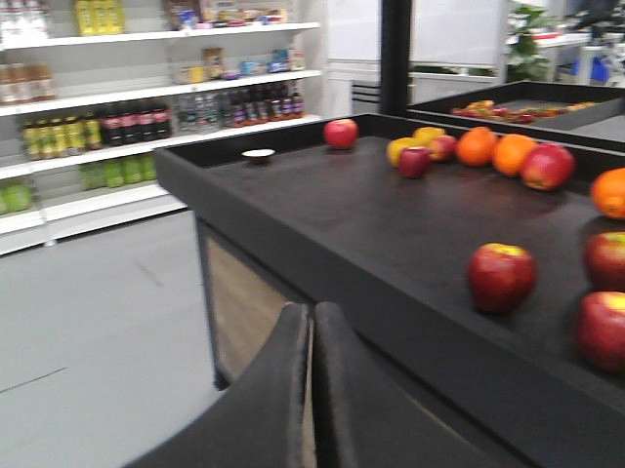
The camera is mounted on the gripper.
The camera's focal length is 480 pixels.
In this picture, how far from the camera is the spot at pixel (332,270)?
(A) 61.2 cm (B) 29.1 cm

(A)

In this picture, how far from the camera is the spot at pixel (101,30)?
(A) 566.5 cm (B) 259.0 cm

(B)

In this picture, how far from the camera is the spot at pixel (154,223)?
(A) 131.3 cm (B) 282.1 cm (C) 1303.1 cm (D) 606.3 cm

(B)

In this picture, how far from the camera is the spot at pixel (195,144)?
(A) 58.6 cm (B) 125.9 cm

(B)

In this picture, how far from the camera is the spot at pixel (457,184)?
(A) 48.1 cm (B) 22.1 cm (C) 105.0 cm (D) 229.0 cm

(C)

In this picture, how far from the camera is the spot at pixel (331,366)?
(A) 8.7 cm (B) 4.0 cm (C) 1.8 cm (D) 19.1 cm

(A)

